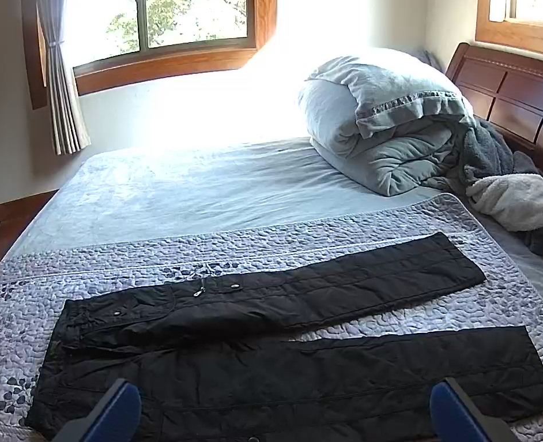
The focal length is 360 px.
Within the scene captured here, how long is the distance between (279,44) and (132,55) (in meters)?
0.96

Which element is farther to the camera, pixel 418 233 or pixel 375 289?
pixel 418 233

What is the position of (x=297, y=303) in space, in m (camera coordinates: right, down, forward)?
(0.051, 0.161, 0.680)

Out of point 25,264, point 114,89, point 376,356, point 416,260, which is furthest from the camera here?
point 114,89

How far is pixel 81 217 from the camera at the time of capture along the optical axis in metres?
1.16

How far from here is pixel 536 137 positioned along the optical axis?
3.691 ft

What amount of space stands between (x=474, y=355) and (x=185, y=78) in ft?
7.12

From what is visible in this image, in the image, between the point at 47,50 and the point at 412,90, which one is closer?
the point at 412,90

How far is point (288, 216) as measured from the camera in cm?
107.2

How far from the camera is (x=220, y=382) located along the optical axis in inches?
20.59

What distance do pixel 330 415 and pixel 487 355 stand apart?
1.052 ft

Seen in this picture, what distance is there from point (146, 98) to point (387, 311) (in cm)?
205.5

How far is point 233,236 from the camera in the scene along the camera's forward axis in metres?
0.98

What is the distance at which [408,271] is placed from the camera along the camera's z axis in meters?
0.76

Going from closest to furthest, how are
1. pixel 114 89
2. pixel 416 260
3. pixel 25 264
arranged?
pixel 416 260 → pixel 25 264 → pixel 114 89

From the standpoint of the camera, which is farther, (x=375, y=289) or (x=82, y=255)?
(x=82, y=255)

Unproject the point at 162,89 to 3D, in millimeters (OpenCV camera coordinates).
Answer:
(-702, -876, 2120)

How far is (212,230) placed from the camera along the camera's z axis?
3.390ft

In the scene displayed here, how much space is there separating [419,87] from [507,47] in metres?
0.84

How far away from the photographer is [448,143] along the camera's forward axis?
1.18 meters

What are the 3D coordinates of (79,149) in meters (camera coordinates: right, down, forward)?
(-1.254, -0.515, 2.062)

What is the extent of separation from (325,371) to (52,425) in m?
0.47

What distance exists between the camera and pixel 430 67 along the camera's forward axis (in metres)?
1.17
